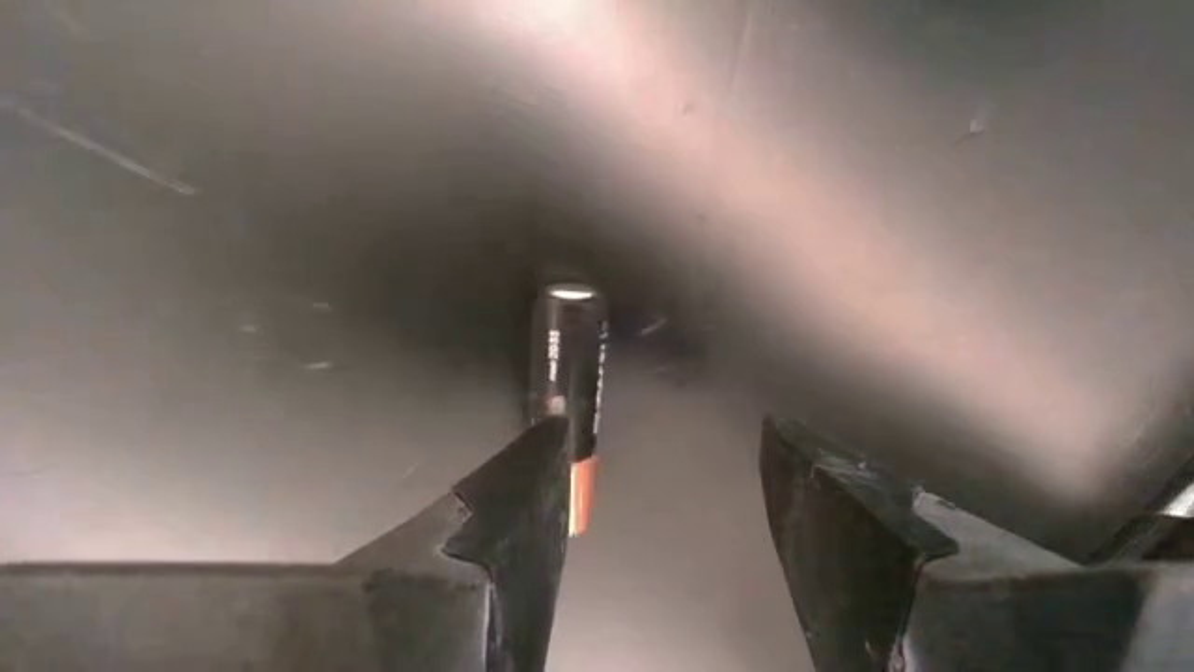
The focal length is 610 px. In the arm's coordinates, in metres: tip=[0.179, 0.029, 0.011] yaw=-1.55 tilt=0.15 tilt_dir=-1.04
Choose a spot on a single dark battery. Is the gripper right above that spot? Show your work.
Single dark battery: pixel (566, 364)
Where the gripper would land: (638, 402)
Offset right in the picture ≈ -0.016 m
Offset up in the picture ≈ 0.011 m
Picture right, in the arm's axes = (cos(yaw), sin(yaw)) = (cos(-1.55), sin(-1.55)) = (0.021, -1.000)
Picture up, in the arm's axes = (-sin(yaw), cos(yaw)) = (1.000, 0.021)
Move = offset right × picture right + offset up × picture up = -0.016 × (0.021, -1.000) + 0.011 × (1.000, 0.021) = (0.011, 0.016) m
Target = tip + move = (0.179, 0.029) + (0.011, 0.016) = (0.190, 0.045) m
Length of the move = √(0.011² + 0.016²) = 0.019 m
Lined up (within 0.02 m)? 0.019 < 0.02, so yes
